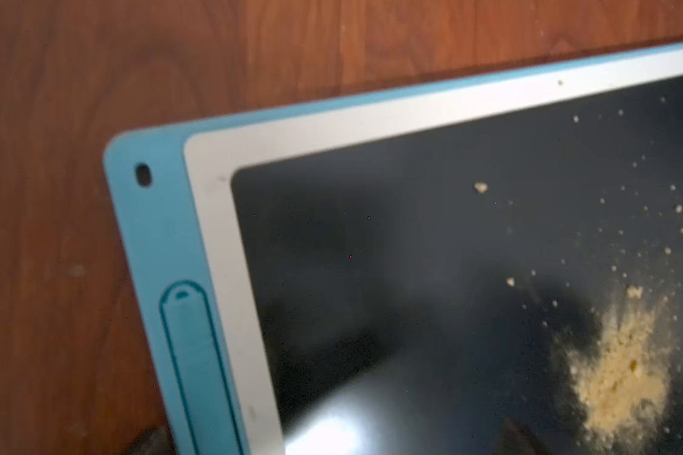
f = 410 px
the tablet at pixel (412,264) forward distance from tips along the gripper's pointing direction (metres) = 0.036
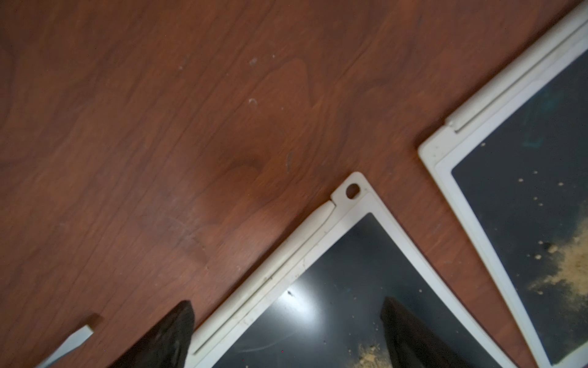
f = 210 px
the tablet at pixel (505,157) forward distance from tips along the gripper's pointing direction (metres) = 0.054
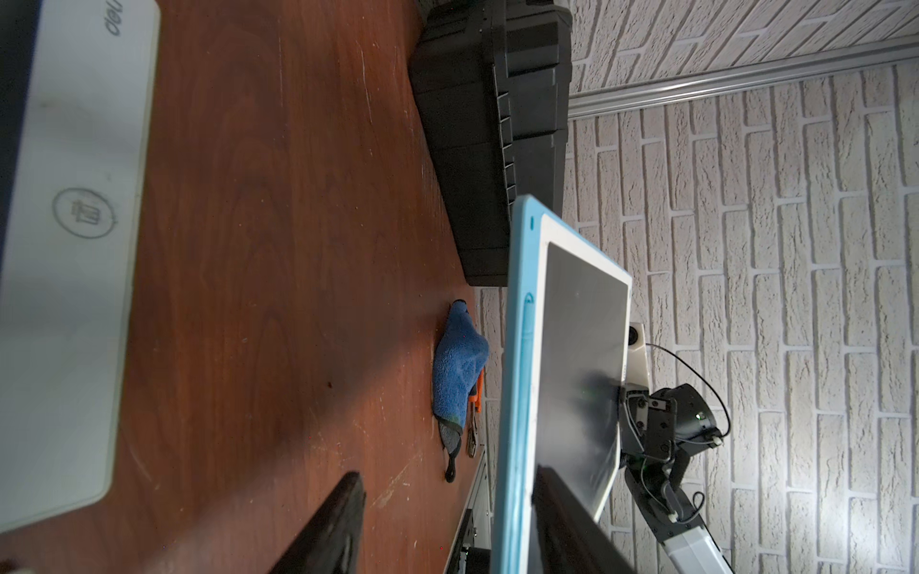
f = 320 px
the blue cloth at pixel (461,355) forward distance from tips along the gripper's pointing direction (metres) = 0.286
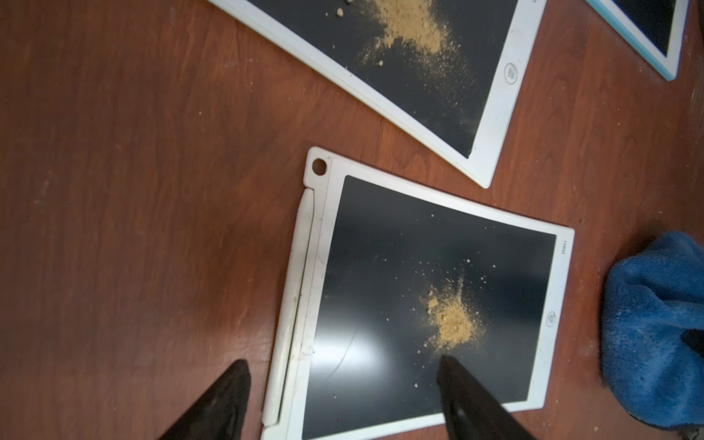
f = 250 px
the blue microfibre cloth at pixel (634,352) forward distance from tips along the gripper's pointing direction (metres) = 0.094
